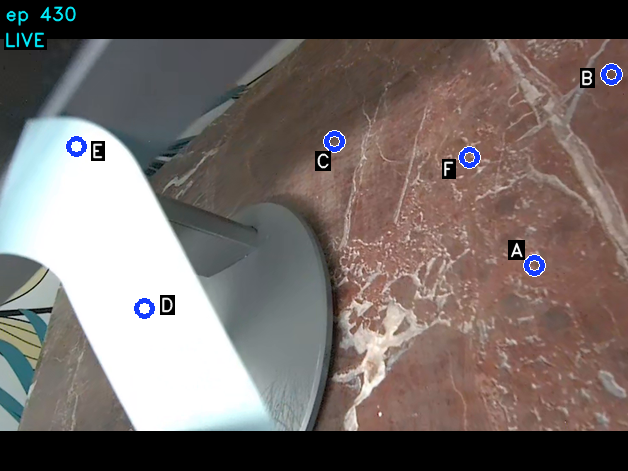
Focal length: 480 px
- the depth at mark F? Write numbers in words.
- Twenty-four centimetres.
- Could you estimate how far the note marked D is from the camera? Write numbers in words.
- Eight centimetres.
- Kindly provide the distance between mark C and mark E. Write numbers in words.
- Twenty-seven centimetres.
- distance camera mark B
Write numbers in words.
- Nineteen centimetres.
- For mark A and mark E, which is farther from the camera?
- Mark A.
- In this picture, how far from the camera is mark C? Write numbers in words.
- Thirty-three centimetres.
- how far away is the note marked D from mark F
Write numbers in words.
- Twenty centimetres.
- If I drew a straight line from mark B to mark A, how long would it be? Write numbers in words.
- Eight centimetres.
